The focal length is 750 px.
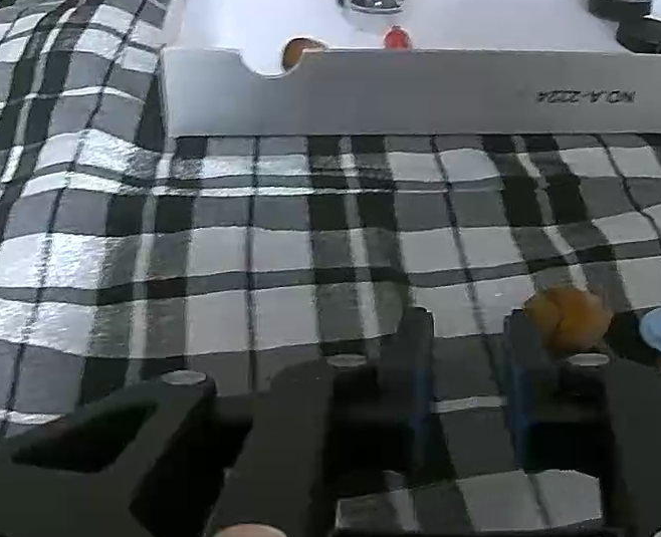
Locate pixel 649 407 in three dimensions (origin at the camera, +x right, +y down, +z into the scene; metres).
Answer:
(0.038, 0.018, 0.085)

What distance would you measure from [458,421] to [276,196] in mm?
93

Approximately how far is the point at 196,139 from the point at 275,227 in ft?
0.186

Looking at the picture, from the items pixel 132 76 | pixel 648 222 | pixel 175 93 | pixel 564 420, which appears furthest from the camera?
pixel 132 76

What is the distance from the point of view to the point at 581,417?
94 millimetres

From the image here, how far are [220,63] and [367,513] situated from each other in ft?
0.489

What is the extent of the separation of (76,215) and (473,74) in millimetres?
138

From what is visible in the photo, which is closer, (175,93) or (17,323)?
(17,323)

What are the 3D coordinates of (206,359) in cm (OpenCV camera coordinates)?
(-3.2, 2.4, 19.0)

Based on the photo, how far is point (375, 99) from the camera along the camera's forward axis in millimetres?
248

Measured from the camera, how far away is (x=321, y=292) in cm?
20.4

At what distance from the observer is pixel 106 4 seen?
313 millimetres

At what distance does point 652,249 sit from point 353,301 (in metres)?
0.093

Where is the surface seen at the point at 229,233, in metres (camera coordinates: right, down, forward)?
(-0.030, -0.010, 0.219)

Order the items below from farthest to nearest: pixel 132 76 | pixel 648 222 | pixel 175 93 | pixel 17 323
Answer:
pixel 132 76 > pixel 175 93 > pixel 648 222 > pixel 17 323

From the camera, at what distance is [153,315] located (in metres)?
0.199

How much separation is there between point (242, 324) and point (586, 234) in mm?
107

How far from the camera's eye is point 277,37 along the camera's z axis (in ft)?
1.004

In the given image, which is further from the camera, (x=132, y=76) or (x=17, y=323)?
(x=132, y=76)

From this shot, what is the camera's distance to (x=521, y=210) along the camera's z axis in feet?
0.757

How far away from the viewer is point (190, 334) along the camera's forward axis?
195 millimetres

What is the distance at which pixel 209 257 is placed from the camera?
0.211m
